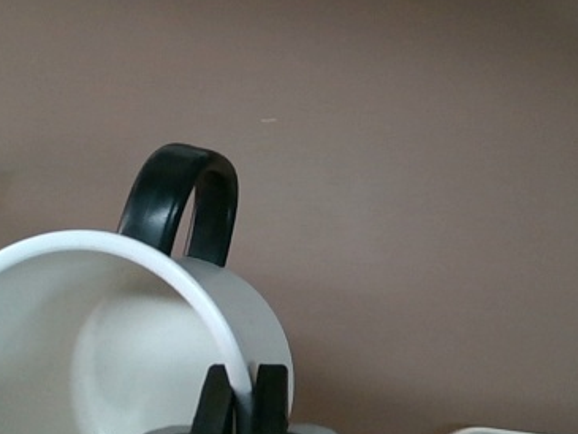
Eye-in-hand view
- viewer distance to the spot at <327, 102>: 457 millimetres.
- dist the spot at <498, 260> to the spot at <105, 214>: 287 millimetres.
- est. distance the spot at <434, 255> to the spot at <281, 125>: 146 millimetres.
